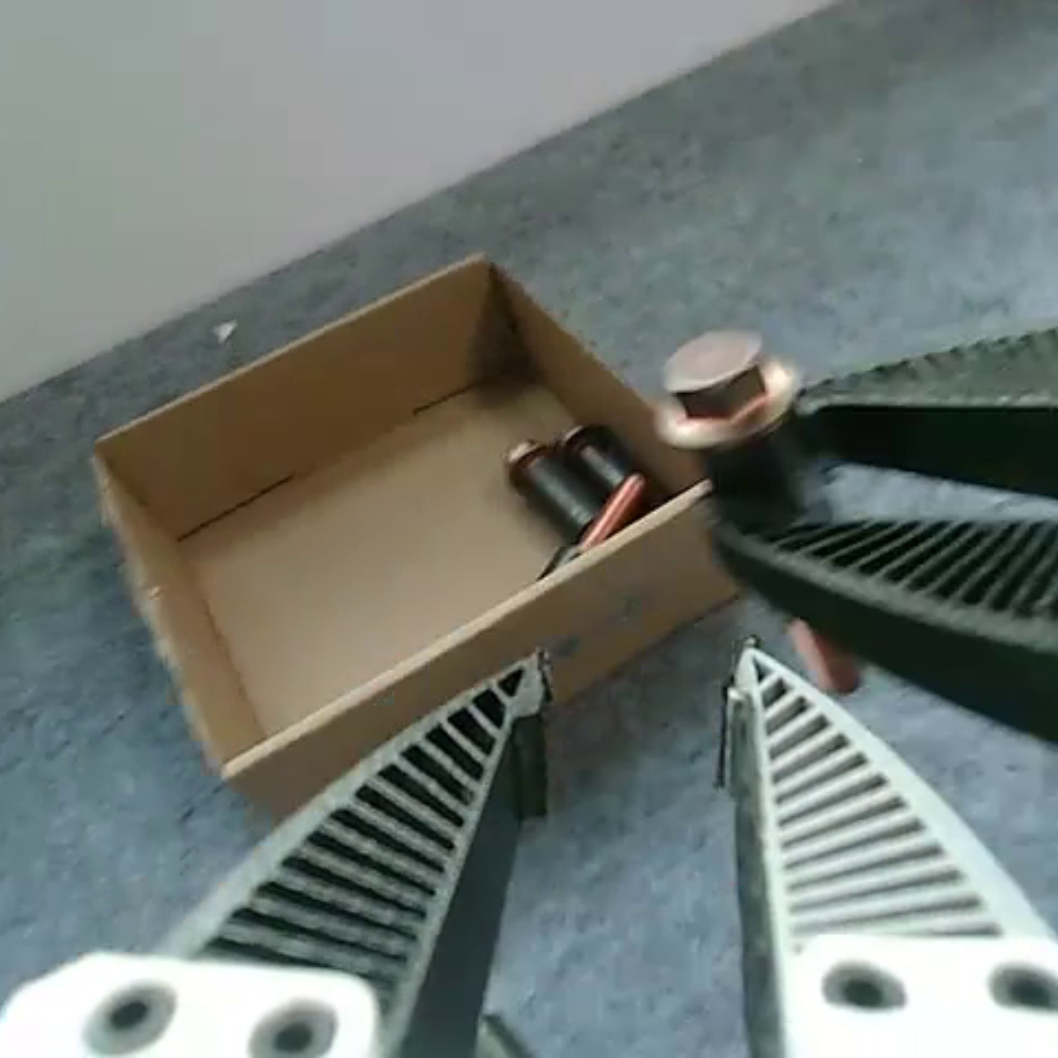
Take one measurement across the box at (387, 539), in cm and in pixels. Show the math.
True size ≈ 15.4 cm
Opposite edges: (159, 649), (651, 414)
Size in pixels = √((651 - 159)² + (649 - 414)²) = 545 px
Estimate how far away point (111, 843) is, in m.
0.290
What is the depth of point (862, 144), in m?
0.458
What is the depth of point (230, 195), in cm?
45.0
